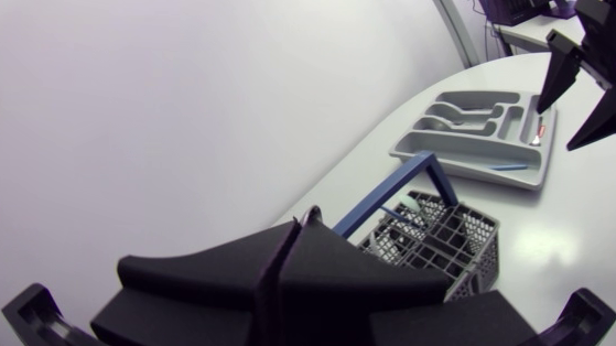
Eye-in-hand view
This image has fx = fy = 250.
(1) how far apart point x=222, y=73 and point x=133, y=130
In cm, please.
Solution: The real-world distance between point x=222, y=73 and point x=133, y=130 is approximately 29.5 centimeters.
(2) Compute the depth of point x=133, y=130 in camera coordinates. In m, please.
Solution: The distance between the lens and point x=133, y=130 is 0.548 meters.
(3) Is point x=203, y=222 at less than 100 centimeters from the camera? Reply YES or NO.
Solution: YES
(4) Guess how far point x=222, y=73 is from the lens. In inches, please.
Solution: Point x=222, y=73 appears at a camera distance of 24.7 inches.
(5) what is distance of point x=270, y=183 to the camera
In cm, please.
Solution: Relative to the camera, point x=270, y=183 sits at a depth of 74.3 centimeters.
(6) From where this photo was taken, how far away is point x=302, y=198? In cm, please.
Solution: The estimated depth of point x=302, y=198 from the camera is 76.9 centimeters.
